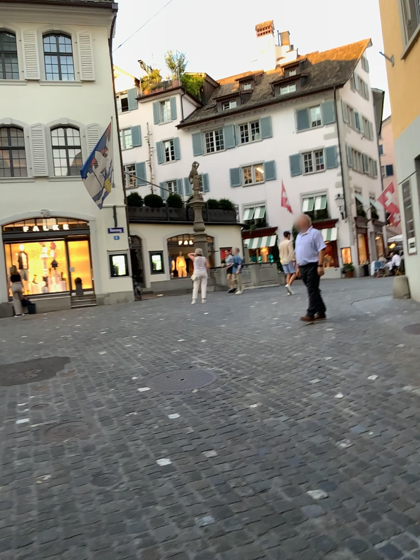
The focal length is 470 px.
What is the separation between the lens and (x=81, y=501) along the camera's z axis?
8.30ft

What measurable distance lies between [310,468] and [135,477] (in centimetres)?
104

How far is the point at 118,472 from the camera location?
111 inches

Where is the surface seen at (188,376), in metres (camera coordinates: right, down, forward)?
(-0.21, 1.05, 4.79)

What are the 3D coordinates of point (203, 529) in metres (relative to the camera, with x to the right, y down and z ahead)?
(-0.03, 1.23, 2.25)

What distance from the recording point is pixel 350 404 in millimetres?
3688

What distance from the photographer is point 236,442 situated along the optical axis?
3164mm

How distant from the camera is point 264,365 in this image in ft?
16.3

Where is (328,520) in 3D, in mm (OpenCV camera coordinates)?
(579, 1200, 2271)

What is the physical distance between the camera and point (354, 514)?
231 cm

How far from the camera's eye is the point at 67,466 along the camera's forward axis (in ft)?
9.63

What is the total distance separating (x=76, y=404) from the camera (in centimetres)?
412

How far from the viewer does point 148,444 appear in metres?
3.19

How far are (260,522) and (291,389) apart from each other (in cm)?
193
